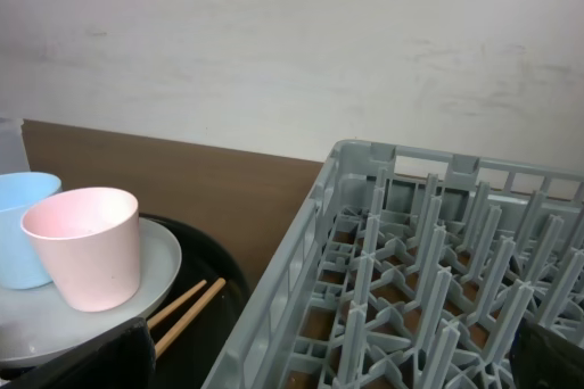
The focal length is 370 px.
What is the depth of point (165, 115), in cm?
66.1
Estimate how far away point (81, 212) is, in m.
0.310
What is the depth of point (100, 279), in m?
0.284
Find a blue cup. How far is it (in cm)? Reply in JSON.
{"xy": [2, 195], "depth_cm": 32.4}
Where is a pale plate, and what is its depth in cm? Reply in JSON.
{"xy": [38, 328], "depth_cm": 29.2}
